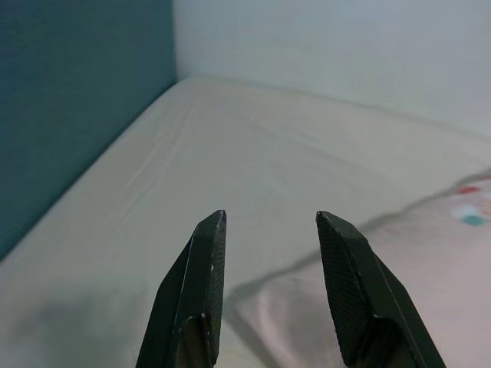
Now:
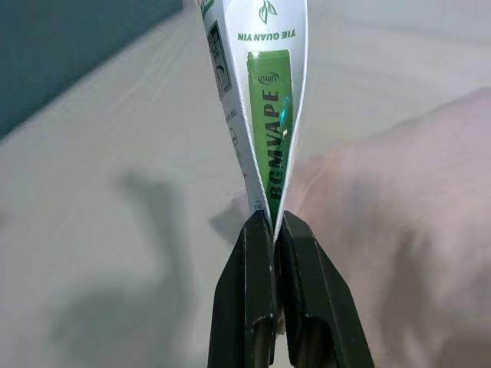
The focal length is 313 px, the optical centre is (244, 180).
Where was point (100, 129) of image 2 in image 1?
[118, 214]
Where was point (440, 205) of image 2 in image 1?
hidden
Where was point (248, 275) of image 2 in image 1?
on the gripper
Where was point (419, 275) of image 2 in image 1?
out of view
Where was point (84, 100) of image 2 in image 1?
[100, 182]
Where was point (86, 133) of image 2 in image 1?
[106, 218]
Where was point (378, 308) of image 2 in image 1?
out of view
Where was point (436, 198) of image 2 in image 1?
hidden
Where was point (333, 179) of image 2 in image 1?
[306, 299]
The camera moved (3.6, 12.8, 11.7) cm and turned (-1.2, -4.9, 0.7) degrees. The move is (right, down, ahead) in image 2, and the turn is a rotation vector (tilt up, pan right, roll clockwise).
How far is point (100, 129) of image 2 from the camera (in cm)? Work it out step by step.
Match in image 1: (118, 214)
Lens distortion: small
Without the rotation = (118, 214) rotated by (1.2, 4.9, -0.7) degrees = (149, 208)
Disparity in y = 208 - 129 = 79 px
Pixels from centre = 208 - 180 = 28 px
Depth = (focal length * move down - pixels from centre * move ahead) / disparity = (313 * 12.8 - 28 * 11.7) / 79 = (4006.4 - 327.6) / 79 = 3678.8 / 79 = 46.6 cm
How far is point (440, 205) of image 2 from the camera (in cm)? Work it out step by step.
Match in image 1: hidden, so can't triangulate
Estimated depth ~ 17.7 cm
